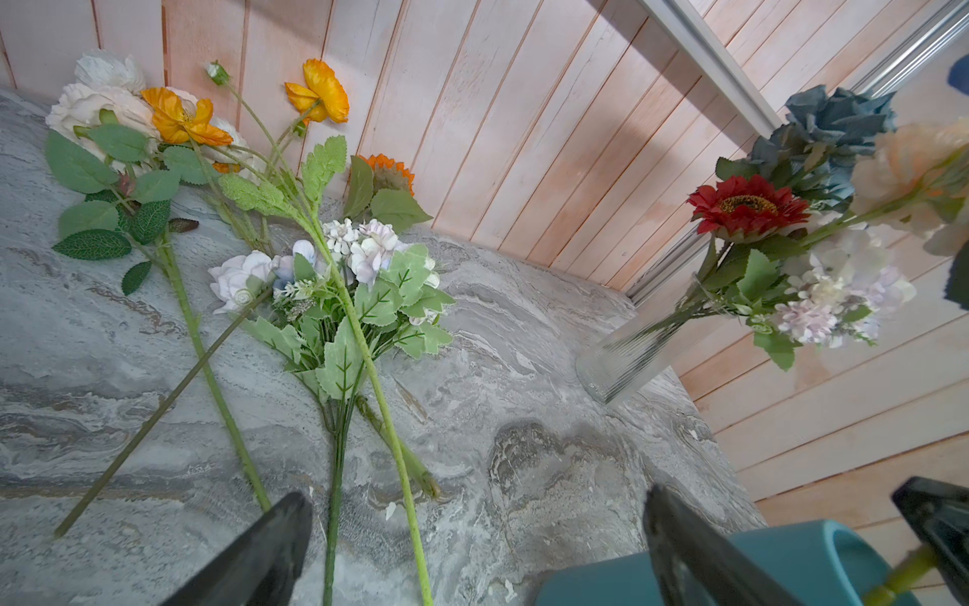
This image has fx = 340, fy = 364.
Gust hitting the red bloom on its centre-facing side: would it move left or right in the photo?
right
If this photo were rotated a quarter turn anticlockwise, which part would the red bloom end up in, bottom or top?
top
